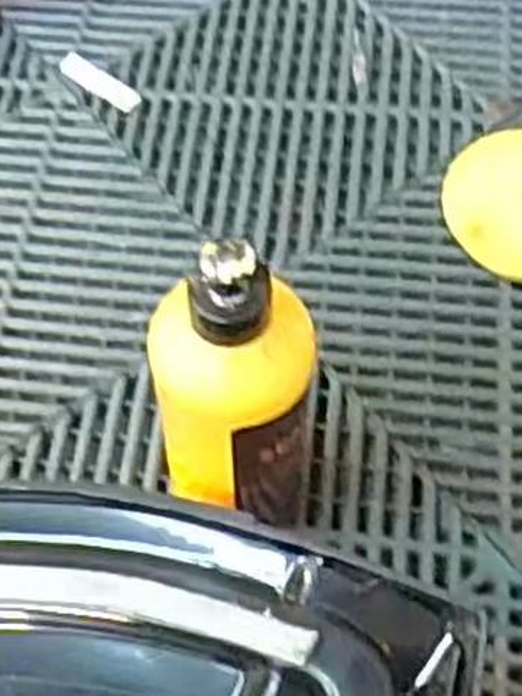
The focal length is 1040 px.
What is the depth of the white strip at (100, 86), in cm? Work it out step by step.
Edges: (61, 59), (137, 106)
Real span ≈ 5.9 cm
Apparent span = √((137 − 61)² + (106 − 59)²) = 89 px
Depth = focal length × real span / apparent span = 1040 × 5.9 / 89 = 68.9 cm
